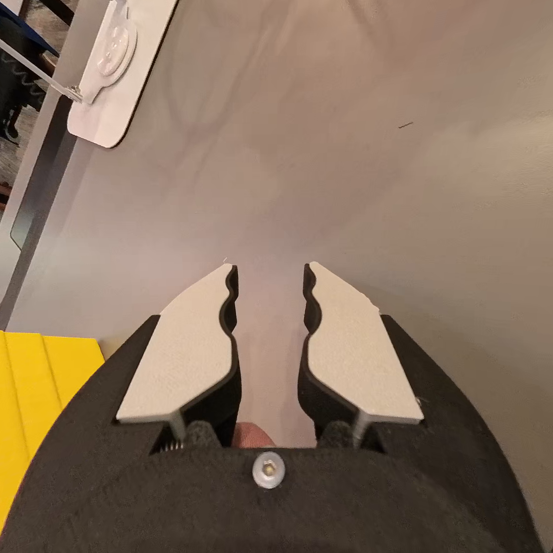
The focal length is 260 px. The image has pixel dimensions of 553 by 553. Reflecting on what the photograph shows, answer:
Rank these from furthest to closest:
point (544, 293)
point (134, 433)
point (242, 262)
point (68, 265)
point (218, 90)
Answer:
1. point (68, 265)
2. point (218, 90)
3. point (242, 262)
4. point (544, 293)
5. point (134, 433)

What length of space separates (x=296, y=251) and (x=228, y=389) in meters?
0.133

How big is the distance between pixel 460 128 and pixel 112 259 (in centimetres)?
32.9

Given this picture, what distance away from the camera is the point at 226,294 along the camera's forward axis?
0.331 ft

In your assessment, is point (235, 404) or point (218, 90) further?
point (218, 90)

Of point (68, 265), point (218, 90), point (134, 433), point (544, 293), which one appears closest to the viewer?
point (134, 433)

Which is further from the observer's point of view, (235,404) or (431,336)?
(431,336)

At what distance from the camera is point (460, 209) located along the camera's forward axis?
0.147 meters

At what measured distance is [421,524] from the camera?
4.1cm

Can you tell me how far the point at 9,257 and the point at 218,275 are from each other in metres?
0.541

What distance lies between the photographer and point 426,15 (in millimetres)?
174

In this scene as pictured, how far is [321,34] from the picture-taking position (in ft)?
0.687

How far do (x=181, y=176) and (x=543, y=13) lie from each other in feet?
0.857

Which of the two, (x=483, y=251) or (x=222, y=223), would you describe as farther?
(x=222, y=223)

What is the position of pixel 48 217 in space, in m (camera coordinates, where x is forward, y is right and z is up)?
(0.390, -0.343, 0.087)

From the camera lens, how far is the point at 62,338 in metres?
0.249

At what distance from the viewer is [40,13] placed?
2.767 metres

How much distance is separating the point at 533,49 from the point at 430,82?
4.5 cm

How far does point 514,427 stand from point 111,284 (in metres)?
0.344

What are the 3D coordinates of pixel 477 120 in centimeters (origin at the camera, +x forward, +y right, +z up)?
(15.1, 10.9, 8.5)

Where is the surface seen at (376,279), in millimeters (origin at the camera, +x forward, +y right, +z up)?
(161, 60, -2)

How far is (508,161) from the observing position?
0.141 metres

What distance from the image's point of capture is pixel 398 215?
162mm
